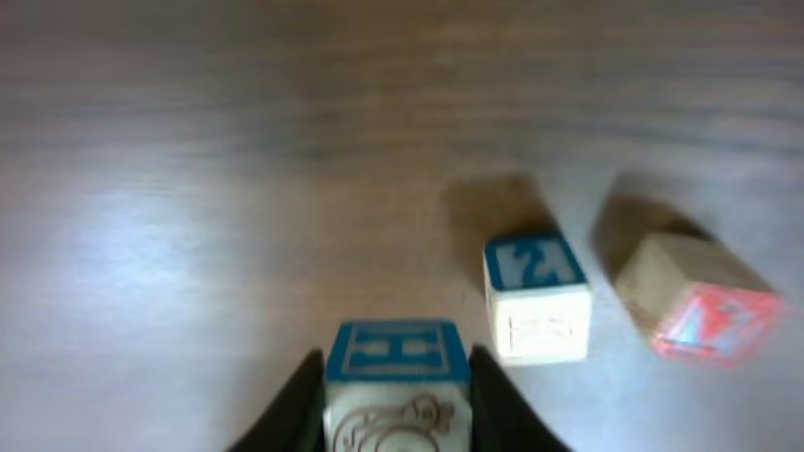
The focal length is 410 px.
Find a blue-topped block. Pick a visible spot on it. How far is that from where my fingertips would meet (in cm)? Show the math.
Where the fingertips would meet: pixel (399, 371), depth ~ 9.5 cm
Blue-topped block: pixel (397, 350), depth ~ 9.0 cm
Ahead = object depth - fingertip depth = 9.0 - 9.5 = -0.5 cm
Right of the fingertips ~ 0.0 cm
Down from the fingertips ~ -0.6 cm
Straight-line distance = sqrt(ahead**2 + right**2 + down**2) = sqrt((-0.5)**2 + 0.0**2 + (-0.6)**2) = 0.8 cm
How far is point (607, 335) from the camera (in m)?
0.17
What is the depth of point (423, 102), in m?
0.13
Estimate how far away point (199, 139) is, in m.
0.14
